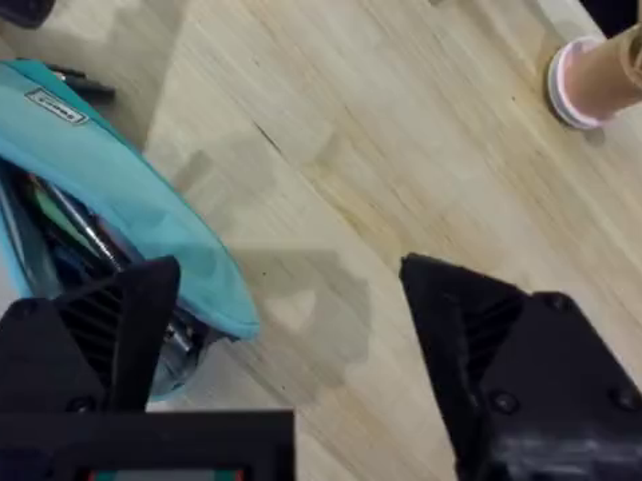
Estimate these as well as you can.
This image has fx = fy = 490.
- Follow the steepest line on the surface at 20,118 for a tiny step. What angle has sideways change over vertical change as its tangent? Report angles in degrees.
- 32 deg.
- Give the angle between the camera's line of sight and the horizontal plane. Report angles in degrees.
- 71 deg.
